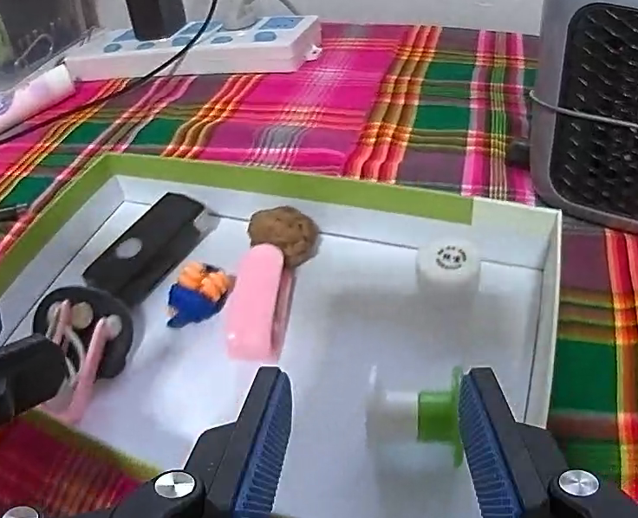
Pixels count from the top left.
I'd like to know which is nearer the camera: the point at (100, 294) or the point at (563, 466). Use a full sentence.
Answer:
Comparing the point at (100, 294) with the point at (563, 466), the nearer to the camera is the point at (563, 466).
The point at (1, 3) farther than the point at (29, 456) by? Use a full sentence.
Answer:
From the viewpoint, the point at (1, 3) is farther than the point at (29, 456) by approximately 278 mm.
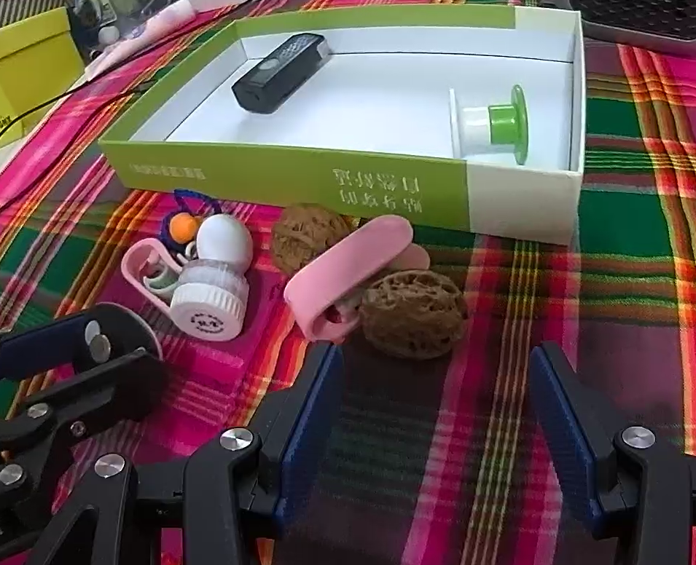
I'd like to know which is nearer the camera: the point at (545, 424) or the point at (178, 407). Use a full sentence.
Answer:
Comparing the point at (545, 424) with the point at (178, 407), the nearer to the camera is the point at (545, 424).
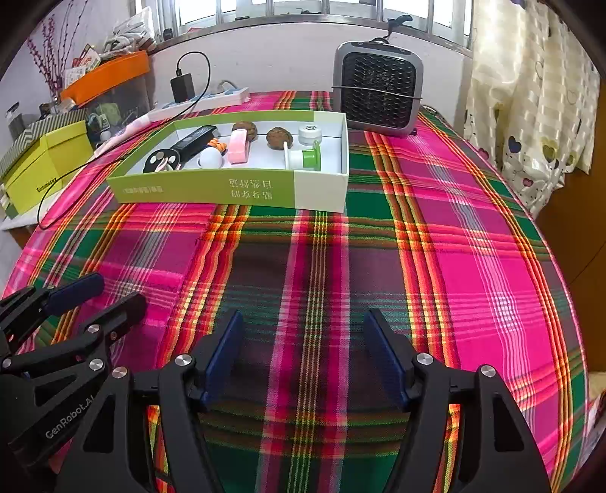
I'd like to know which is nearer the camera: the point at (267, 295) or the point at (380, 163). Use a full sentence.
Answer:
Comparing the point at (267, 295) with the point at (380, 163), the nearer to the camera is the point at (267, 295).
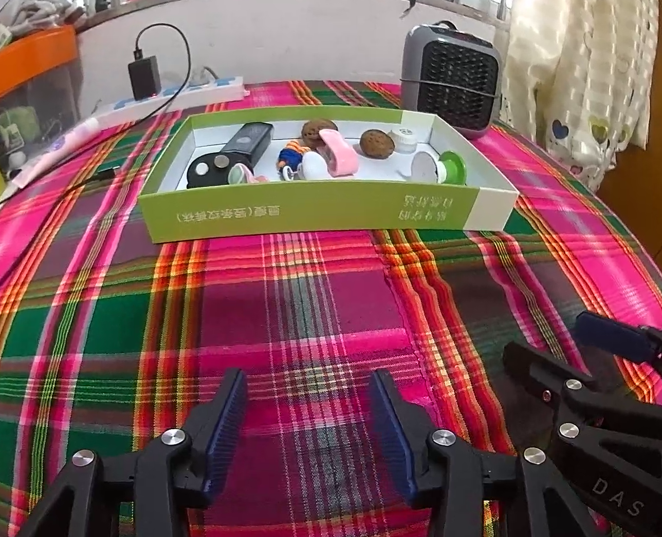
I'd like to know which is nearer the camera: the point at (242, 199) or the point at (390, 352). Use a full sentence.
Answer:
Comparing the point at (242, 199) with the point at (390, 352), the nearer to the camera is the point at (390, 352).
